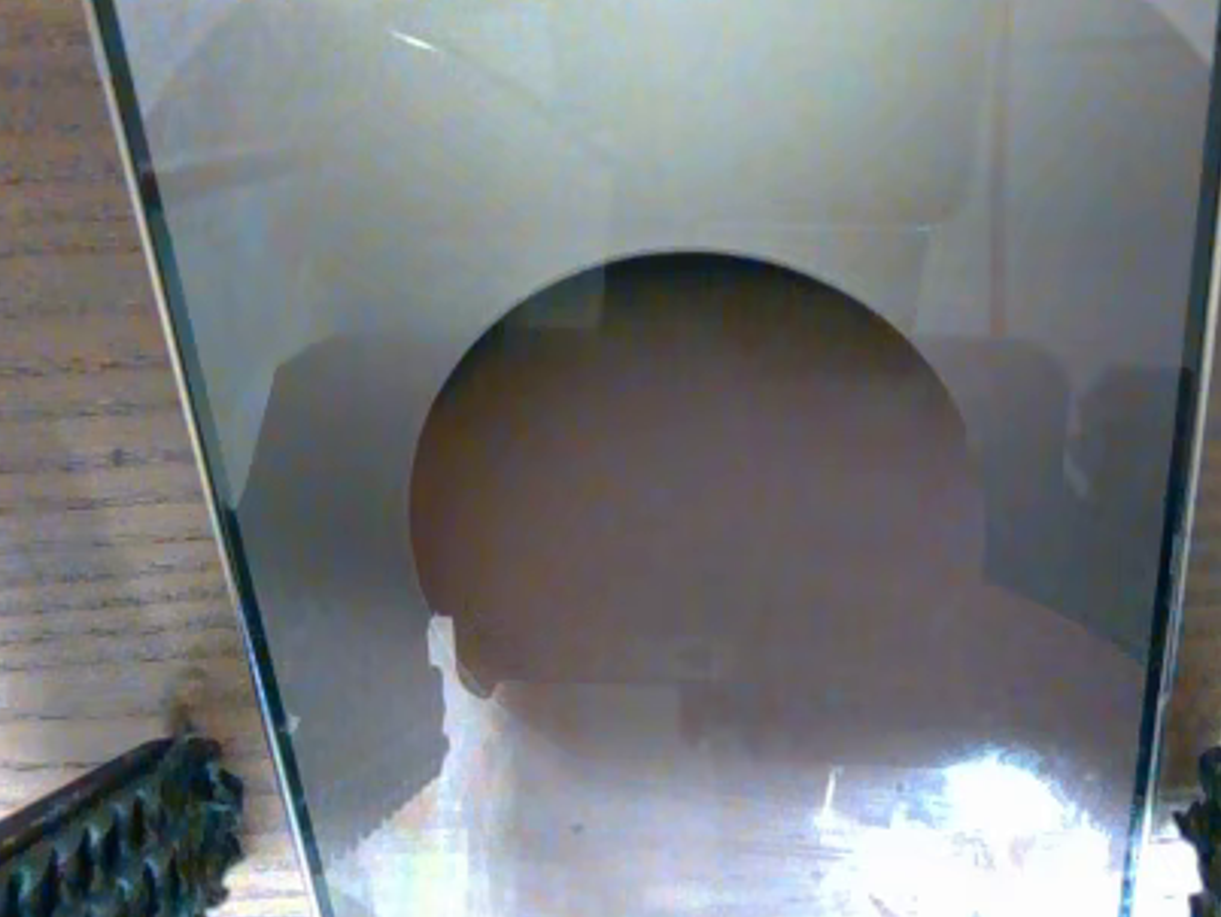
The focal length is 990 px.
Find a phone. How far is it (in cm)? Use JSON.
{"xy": [684, 211], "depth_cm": 7.8}
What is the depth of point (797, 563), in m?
0.09
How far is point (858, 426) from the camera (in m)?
0.09
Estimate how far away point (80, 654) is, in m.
0.09
